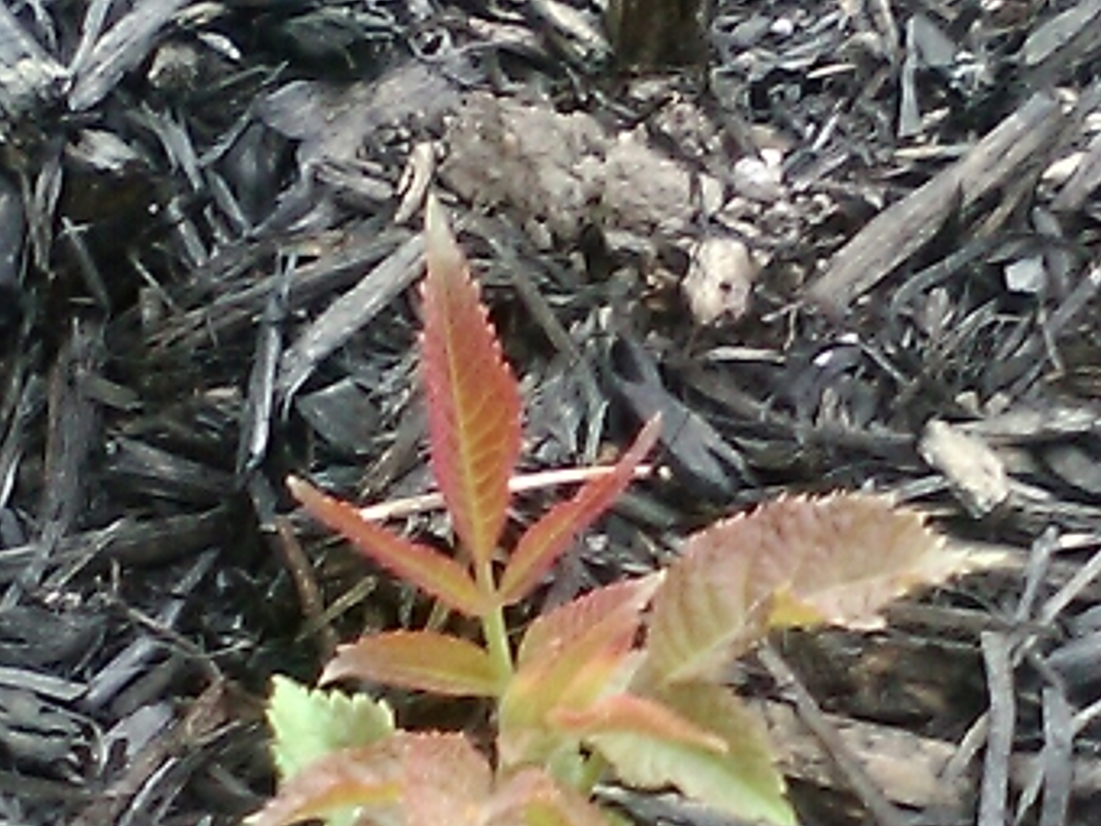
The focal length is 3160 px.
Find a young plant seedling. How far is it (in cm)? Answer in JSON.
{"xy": [542, 711], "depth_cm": 47.2}
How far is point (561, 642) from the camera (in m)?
0.469
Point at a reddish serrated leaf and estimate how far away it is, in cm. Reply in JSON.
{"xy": [467, 400], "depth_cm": 45.3}
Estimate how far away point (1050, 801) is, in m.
0.587
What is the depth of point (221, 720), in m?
0.613
